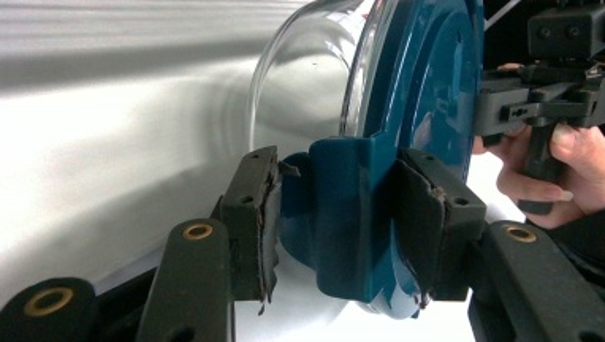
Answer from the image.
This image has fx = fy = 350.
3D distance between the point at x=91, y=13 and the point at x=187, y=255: 174 mm
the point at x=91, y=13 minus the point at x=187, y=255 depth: 114 mm
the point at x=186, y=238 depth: 68 mm
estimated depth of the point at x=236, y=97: 208 mm
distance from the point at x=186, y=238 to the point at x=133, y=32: 163 mm
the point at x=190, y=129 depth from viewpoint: 176 mm
